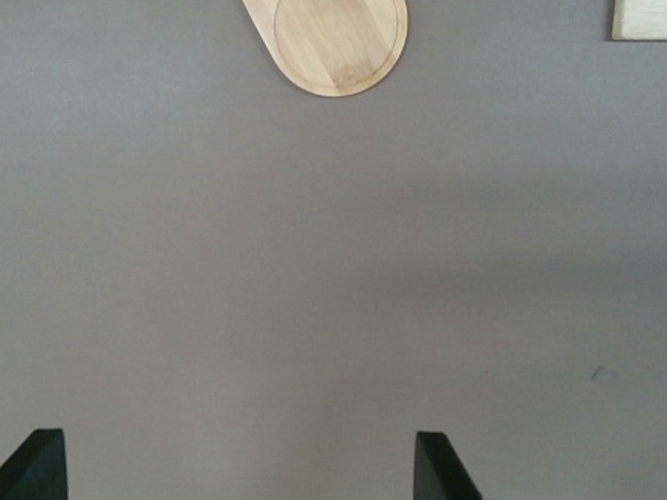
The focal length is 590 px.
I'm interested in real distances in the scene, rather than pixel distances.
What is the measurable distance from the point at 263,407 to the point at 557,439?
33.5cm

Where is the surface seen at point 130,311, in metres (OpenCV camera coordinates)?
(-0.222, 0.067, 0.632)

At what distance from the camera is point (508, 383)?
0.680 m

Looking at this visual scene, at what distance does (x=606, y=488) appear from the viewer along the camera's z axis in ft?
2.351

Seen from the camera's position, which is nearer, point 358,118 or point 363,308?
point 358,118

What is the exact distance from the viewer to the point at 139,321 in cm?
63.5

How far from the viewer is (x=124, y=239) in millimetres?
615

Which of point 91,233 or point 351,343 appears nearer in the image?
point 91,233

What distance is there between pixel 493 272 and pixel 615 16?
276 millimetres

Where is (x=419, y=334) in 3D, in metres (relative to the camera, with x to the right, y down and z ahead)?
(0.093, 0.092, 0.661)

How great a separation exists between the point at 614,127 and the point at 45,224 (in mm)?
600

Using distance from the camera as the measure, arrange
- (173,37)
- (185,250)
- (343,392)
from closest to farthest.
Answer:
1. (173,37)
2. (185,250)
3. (343,392)

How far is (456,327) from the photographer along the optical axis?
662mm

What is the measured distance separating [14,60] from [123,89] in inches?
4.49

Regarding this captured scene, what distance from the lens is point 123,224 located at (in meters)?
0.611

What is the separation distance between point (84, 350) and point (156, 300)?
0.103m

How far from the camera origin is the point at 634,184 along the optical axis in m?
0.642

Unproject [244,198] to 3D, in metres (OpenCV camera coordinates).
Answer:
(-0.094, -0.054, 0.615)

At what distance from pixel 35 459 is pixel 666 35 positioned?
65.7cm

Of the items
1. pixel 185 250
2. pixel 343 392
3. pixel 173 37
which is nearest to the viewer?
pixel 173 37

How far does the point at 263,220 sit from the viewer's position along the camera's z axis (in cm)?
62.2

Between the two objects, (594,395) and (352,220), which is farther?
(594,395)

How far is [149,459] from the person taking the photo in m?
0.671
